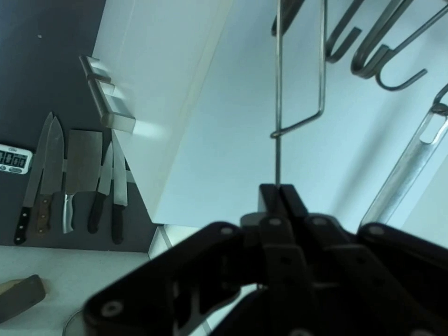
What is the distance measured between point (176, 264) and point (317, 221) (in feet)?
0.187

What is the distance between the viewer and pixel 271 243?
108 mm

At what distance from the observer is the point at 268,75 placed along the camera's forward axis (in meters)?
0.258

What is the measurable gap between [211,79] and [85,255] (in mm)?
851

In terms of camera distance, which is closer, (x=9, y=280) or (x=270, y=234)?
(x=270, y=234)

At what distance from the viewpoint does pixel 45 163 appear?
0.815m

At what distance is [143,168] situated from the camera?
322 mm

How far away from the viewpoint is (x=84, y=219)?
92.1 cm

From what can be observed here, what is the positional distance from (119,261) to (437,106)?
35.66 inches

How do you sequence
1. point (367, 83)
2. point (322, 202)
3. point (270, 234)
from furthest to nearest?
point (322, 202) > point (367, 83) > point (270, 234)

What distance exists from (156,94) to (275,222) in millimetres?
234

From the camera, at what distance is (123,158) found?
898mm

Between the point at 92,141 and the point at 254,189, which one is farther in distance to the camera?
the point at 92,141

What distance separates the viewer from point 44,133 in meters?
0.787

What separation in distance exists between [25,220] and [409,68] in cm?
88.8

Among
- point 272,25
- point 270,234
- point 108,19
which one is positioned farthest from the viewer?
point 108,19

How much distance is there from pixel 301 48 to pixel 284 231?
0.585 feet

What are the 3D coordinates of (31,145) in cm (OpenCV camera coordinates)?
(-44.9, -5.2, 78.8)

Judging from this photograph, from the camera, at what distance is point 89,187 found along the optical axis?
0.888 m

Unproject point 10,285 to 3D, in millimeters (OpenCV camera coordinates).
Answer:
(-475, 262, 746)

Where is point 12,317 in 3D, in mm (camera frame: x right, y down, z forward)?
(-417, 295, 663)

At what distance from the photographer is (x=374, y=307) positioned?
0.259 ft
